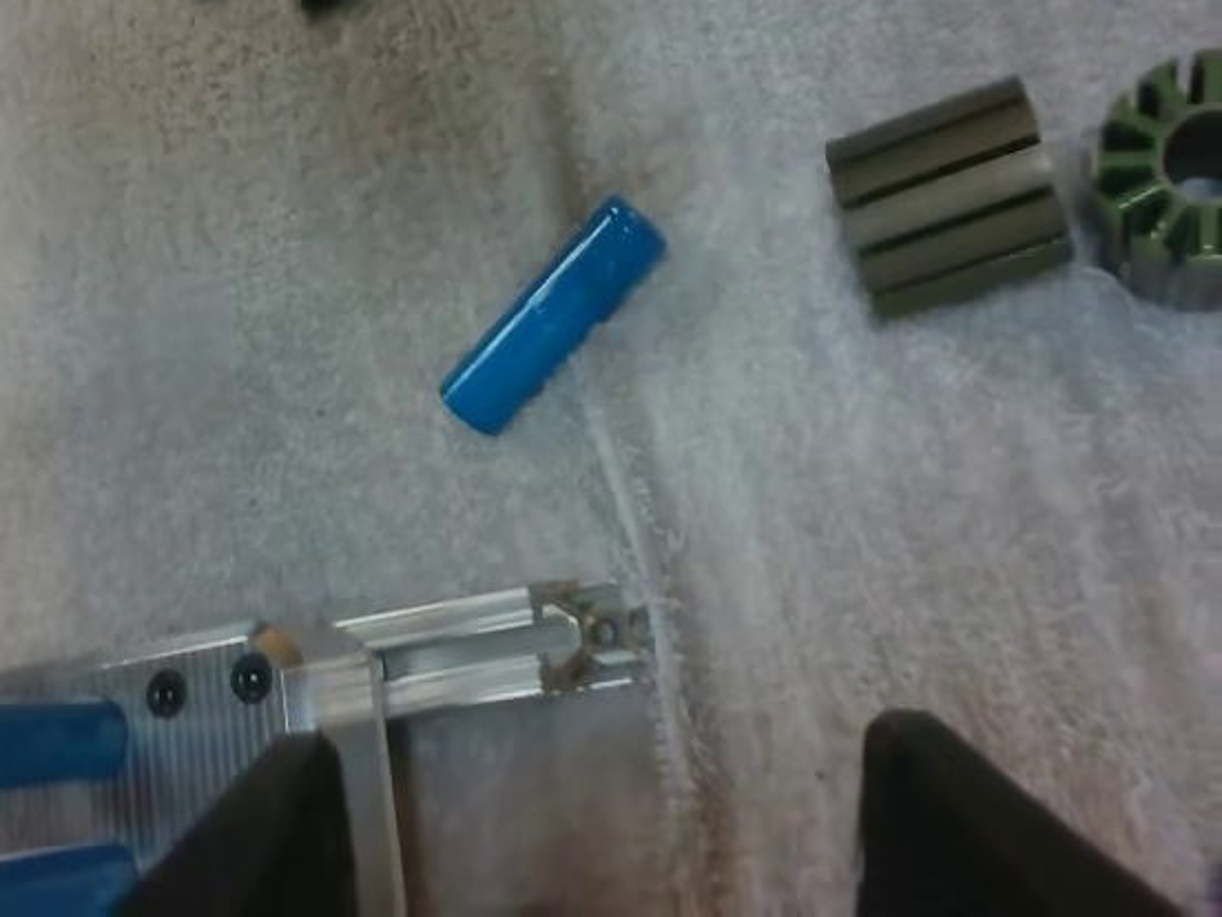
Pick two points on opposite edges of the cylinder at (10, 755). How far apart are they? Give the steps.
Actual span ≈ 1.6 cm
Edge pixels: (9, 705), (12, 787)
Apparent span = √((12 − 9)² + (787 − 705)²) = 82 px
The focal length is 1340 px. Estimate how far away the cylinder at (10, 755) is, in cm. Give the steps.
Depth = focal length × actual span ÷ apparent span = 1340 × 1.6 ÷ 82 = 26.1 cm
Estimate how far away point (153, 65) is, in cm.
39.7
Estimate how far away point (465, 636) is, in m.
0.307
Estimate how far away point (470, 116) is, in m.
0.352
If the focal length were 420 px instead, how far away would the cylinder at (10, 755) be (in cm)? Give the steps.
Depth = focal length × actual span ÷ apparent span = 420 × 1.6 ÷ 82 = 8.2 cm
